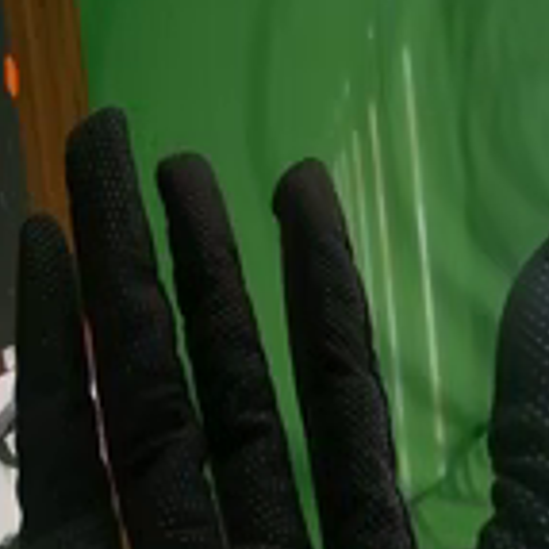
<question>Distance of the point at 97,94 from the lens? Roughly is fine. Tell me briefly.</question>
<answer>In camera coordinates, the point at 97,94 has a depth of 0.49m.</answer>
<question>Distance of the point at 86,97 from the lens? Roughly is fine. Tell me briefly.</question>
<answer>In camera coordinates, the point at 86,97 has a depth of 0.47m.</answer>
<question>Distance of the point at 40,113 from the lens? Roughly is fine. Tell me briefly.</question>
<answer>In camera coordinates, the point at 40,113 has a depth of 0.37m.</answer>
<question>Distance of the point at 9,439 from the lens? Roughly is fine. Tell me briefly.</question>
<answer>In camera coordinates, the point at 9,439 has a depth of 0.28m.</answer>
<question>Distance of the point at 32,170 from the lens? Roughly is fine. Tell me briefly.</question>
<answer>In camera coordinates, the point at 32,170 has a depth of 0.35m.</answer>
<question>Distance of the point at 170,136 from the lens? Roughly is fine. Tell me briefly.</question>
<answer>In camera coordinates, the point at 170,136 has a depth of 0.54m.</answer>
